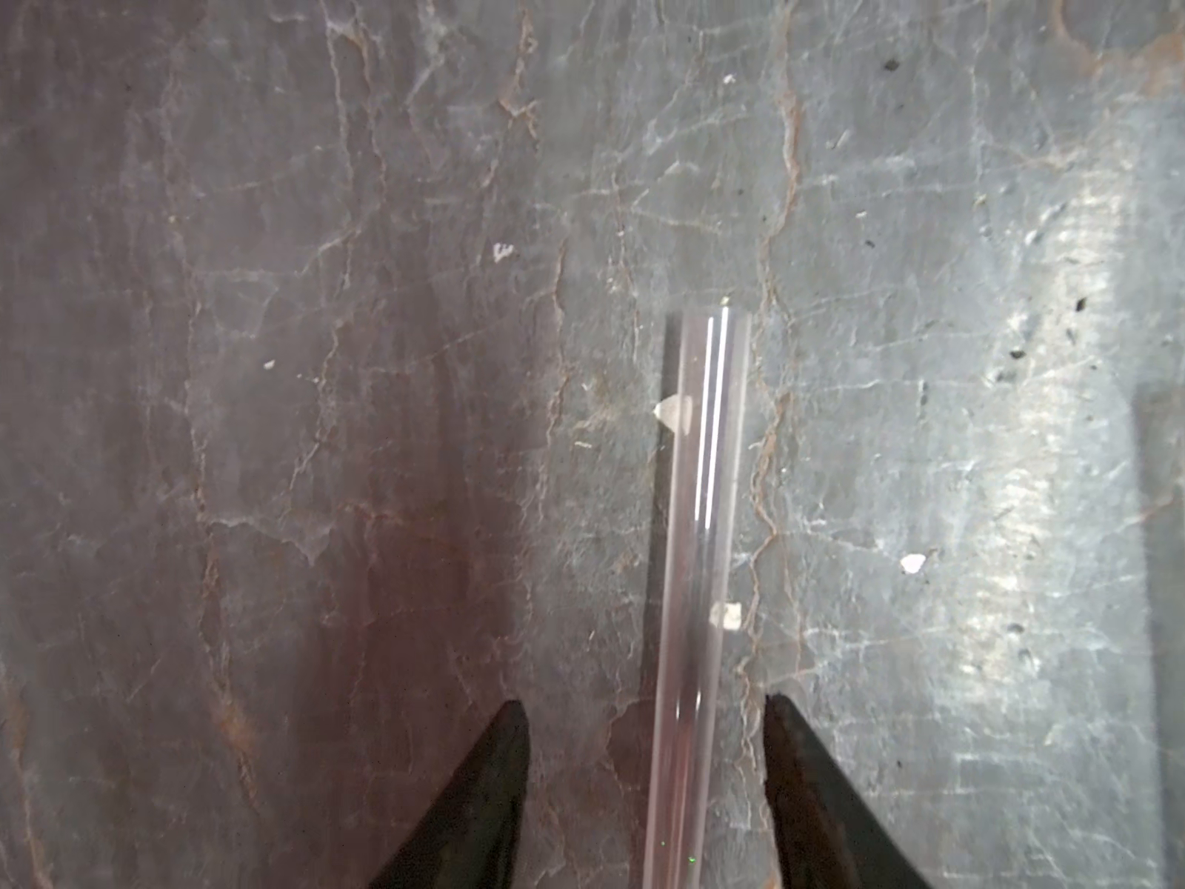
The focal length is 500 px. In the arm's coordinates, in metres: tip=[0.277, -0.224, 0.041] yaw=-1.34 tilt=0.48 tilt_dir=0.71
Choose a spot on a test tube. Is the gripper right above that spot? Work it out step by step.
Test tube: pixel (703, 412)
Where the gripper would land: (678, 649)
Error right in the image ≈ 0.007 m
Error up in the image ≈ 0.056 m
Image right, in the arm's axes = (cos(yaw), sin(yaw)) = (cos(-1.34), sin(-1.34)) = (0.229, -0.973)
Image up, in the arm's axes = (-sin(yaw), cos(yaw)) = (0.973, 0.229)
Move = error right × image right + error up × image up = 0.007 × (0.229, -0.973) + 0.056 × (0.973, 0.229) = (0.056, 0.006) m
Target = tip + move = (0.277, -0.224) + (0.056, 0.006) = (0.333, -0.218) m
Distance to move = √(0.056² + 0.006²) = 0.056 m
Lined up (within 0.02 m)? 0.056 ≥ 0.02, so no
